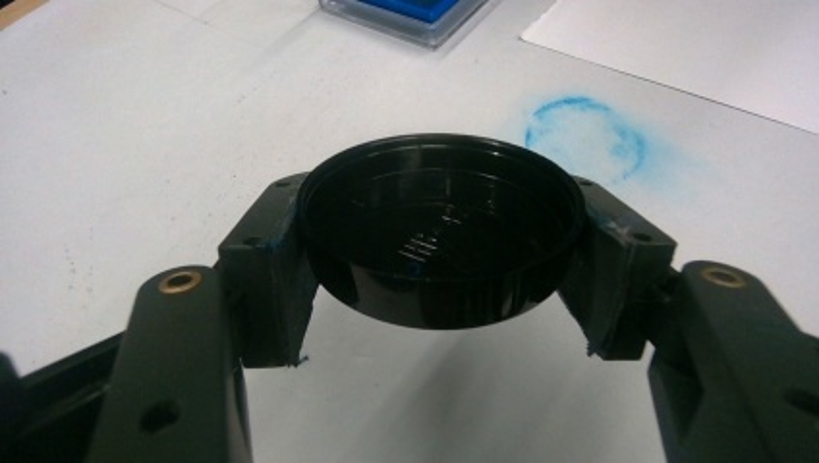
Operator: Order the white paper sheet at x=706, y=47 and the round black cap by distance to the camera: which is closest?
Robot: the round black cap
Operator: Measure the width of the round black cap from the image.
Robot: about 2.2 inches
